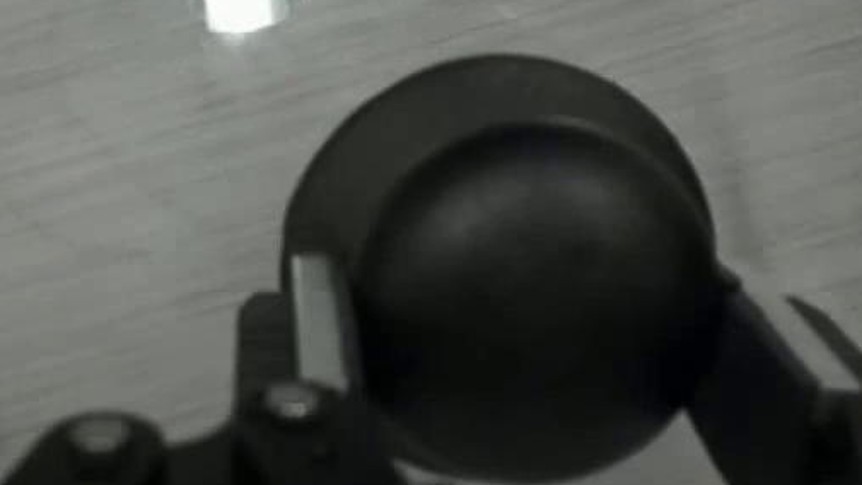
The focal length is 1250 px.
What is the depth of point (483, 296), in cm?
15.2
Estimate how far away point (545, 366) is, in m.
0.153
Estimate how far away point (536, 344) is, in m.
0.152
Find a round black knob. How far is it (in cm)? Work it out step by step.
Position in the image: (500, 207)
Edge pixels: (414, 76), (626, 454)
Span in pixels = √((626 − 414)² + (454 − 76)²) = 433 px
Physical span ≈ 5.6 cm
Distance from the camera = focal length × physical span / span in pixels = 1250 × 5.6 / 433 = 16.2 cm
